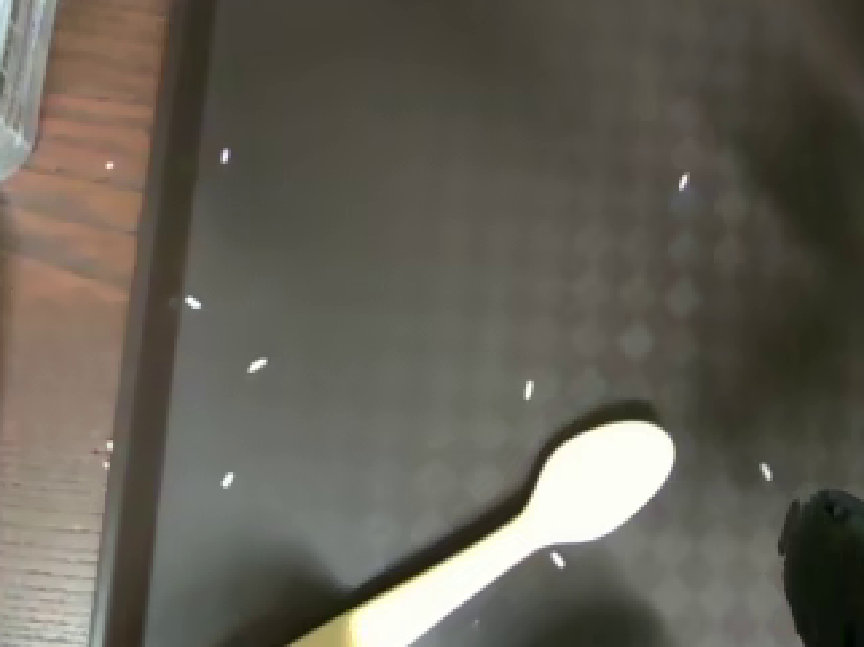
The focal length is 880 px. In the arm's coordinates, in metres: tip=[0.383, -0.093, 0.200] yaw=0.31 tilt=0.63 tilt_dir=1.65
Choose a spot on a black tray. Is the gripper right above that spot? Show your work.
Black tray: at (567, 76)
Where the gripper would land: (268, 428)
Error right in the picture ≈ 0.107 m
Error up in the picture ≈ 0.130 m
Picture right, in the arm's axes = (cos(yaw), sin(yaw)) = (cos(0.31), sin(0.31)) = (0.952, 0.305)
Picture up, in the arm's axes = (-sin(yaw), cos(yaw)) = (-0.305, 0.952)
Move = error right * picture right + error up * picture up = 0.107 * (0.952, 0.305) + 0.130 * (-0.305, 0.952) = (0.062, 0.156) m
Target = tip + move = (0.383, -0.093) + (0.062, 0.156) = (0.445, 0.063) m
Length of the move = sqrt(0.062^2 + 0.156^2) = 0.168 m
Lined up (within 0.02 m)? 0.168 >= 0.02, so no
